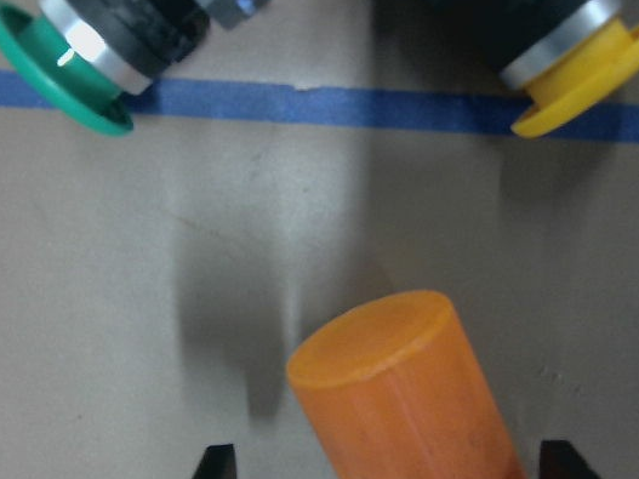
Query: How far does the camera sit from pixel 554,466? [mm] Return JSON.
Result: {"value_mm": 124}
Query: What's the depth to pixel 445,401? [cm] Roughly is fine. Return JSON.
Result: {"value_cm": 12}
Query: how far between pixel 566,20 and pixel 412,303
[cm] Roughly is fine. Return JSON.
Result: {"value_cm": 7}
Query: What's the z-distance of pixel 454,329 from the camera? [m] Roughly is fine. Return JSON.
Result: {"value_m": 0.13}
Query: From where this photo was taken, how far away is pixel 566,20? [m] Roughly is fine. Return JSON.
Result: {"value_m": 0.11}
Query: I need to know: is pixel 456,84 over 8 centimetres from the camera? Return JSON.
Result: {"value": true}
